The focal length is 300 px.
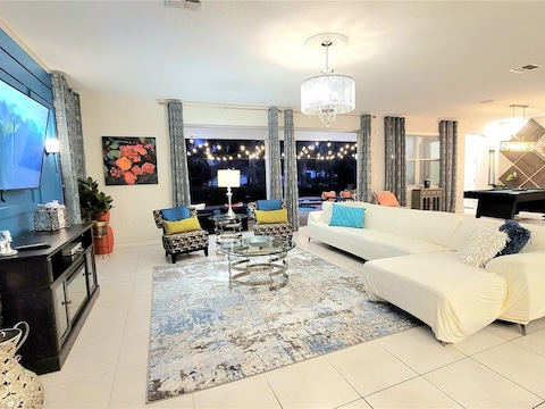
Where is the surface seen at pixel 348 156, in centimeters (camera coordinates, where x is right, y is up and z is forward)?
(284, 180, 1129)

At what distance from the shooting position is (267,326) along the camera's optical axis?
264 centimetres

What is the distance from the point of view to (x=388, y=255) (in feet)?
12.1

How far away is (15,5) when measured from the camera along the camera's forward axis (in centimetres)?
266

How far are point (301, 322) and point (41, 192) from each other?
3.35 m

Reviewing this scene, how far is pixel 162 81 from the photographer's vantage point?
4.73 m

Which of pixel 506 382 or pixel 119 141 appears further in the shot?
pixel 119 141

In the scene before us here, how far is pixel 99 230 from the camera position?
5.07 meters

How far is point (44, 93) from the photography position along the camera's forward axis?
4.04 metres

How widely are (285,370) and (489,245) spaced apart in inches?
81.4

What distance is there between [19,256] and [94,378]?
3.18 feet

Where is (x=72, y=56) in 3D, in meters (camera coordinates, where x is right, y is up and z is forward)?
(-2.39, 1.78, 3.74)

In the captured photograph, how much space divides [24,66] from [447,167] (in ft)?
30.5

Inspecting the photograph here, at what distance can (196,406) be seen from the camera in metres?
1.79

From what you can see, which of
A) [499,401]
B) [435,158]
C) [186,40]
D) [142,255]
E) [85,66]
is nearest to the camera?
[499,401]

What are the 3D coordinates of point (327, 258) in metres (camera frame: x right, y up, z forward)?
(0.85, -0.83, 4.64)

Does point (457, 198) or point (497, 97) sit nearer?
point (497, 97)

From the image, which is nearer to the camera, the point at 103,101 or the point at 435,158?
the point at 103,101

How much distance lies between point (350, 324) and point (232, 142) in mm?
7347

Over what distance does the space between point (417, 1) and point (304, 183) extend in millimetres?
8533

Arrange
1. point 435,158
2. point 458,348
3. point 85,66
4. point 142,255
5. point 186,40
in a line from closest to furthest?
point 458,348
point 186,40
point 85,66
point 142,255
point 435,158

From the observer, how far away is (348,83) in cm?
351

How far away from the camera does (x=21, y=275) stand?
6.97ft
